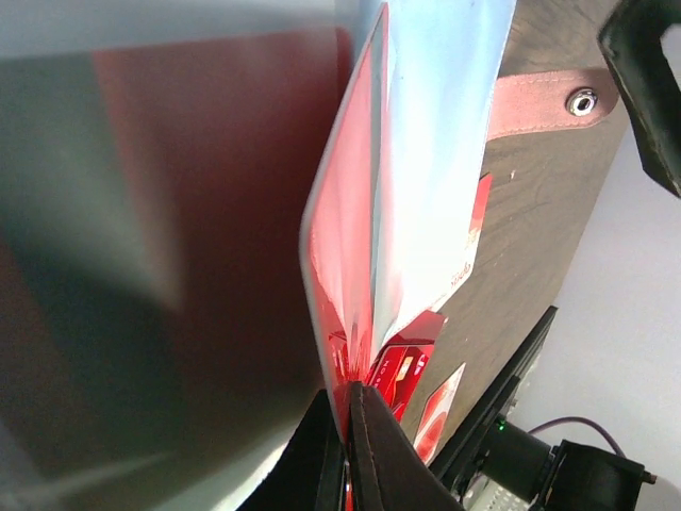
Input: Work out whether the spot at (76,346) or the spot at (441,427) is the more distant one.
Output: spot at (441,427)
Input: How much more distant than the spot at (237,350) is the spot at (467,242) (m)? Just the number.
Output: 0.095
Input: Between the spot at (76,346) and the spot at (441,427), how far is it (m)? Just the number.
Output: 0.274
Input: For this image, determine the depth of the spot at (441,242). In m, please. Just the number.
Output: 0.150
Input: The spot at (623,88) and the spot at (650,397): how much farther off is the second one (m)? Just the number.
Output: 0.527
